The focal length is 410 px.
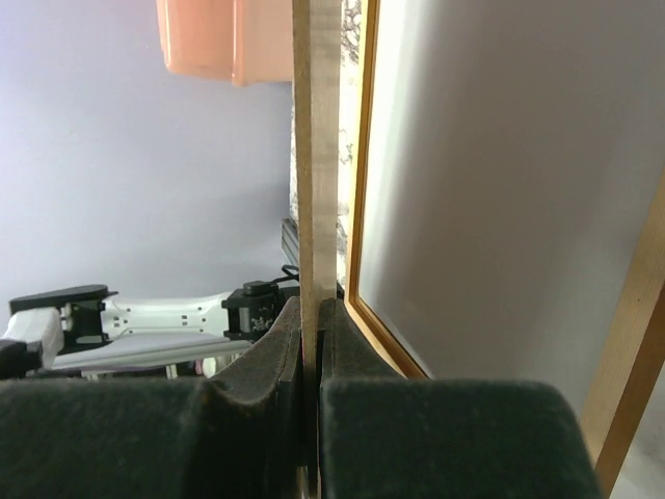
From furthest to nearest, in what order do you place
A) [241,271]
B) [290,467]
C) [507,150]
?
[241,271] → [507,150] → [290,467]

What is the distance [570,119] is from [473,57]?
0.322 feet

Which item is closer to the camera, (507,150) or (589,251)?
(589,251)

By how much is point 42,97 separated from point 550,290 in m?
0.836

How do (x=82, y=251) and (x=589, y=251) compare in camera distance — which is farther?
(x=82, y=251)

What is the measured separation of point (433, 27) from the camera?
31.9cm

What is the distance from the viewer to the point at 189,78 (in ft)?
2.481

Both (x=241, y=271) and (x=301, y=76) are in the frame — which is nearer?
(x=301, y=76)

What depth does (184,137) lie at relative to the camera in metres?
0.794

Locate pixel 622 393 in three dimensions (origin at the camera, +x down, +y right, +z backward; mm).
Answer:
(68, 137, -192)

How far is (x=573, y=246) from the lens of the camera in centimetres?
21.6

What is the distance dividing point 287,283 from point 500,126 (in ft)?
1.718

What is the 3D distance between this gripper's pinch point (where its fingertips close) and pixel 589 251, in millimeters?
149

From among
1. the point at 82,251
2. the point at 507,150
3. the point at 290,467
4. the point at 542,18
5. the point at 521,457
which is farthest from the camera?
the point at 82,251

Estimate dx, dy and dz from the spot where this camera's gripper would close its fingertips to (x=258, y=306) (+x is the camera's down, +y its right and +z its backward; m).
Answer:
(0.061, -0.109, -0.459)

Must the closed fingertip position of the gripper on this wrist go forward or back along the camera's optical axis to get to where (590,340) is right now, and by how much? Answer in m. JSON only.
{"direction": "forward", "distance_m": 0.060}

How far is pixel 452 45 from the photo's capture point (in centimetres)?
30.0

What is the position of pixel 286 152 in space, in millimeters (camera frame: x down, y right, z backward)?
(-211, -104, -865)

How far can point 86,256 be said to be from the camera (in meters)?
0.823

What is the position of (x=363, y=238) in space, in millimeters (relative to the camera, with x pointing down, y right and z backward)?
(-16, 34, -492)

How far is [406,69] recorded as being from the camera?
364 mm

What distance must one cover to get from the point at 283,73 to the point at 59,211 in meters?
0.516

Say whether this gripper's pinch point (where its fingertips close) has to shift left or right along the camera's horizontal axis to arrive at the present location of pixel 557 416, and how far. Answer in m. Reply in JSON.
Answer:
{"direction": "right", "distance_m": 0.024}

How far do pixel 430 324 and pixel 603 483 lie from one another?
17.1 cm

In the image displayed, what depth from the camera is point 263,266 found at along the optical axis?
95.5 centimetres

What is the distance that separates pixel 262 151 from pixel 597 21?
720 millimetres

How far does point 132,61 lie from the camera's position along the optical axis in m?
0.719
